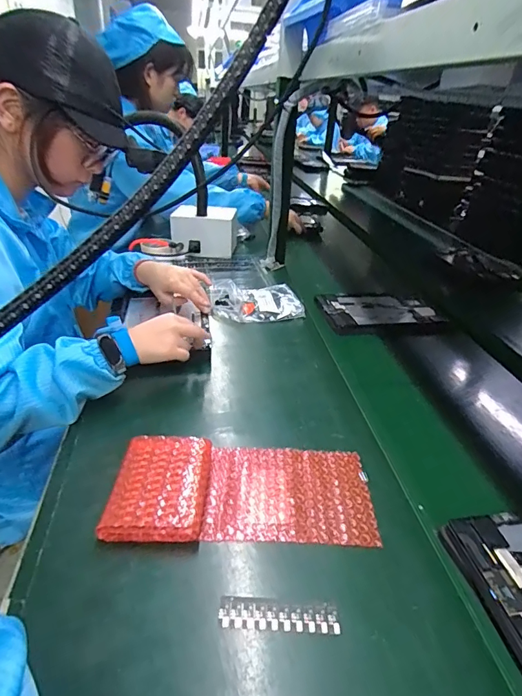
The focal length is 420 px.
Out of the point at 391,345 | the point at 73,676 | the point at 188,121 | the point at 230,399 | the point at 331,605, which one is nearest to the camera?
the point at 73,676

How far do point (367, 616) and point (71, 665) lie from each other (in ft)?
0.768

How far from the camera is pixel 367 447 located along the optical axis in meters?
0.518

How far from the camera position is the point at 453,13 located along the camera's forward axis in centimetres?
35.8

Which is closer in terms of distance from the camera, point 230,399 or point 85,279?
point 230,399

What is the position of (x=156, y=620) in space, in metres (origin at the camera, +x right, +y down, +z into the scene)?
(-0.086, 0.223, 0.346)

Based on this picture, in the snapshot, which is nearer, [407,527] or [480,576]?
[480,576]

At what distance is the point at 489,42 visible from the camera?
12.49 inches

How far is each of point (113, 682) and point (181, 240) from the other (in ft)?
2.938

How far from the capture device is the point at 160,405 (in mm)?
592

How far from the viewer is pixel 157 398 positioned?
61.2cm

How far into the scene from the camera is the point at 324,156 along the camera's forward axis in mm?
2549

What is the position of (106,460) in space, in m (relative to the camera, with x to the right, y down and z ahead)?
(-0.180, 0.131, 0.494)

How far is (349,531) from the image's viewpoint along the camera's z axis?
418mm

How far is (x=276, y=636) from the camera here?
0.339 meters

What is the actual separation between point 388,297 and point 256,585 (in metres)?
0.658

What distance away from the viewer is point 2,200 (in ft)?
1.868

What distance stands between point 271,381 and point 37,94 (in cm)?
49.5

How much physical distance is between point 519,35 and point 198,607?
0.491 m

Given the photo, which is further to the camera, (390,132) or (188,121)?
(188,121)

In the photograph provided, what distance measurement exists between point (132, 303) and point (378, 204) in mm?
1417

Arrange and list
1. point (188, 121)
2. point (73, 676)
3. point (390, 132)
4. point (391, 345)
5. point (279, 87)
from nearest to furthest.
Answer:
point (73, 676) < point (391, 345) < point (279, 87) < point (390, 132) < point (188, 121)

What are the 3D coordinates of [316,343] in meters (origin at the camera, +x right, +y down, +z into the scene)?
(0.096, -0.008, 0.727)
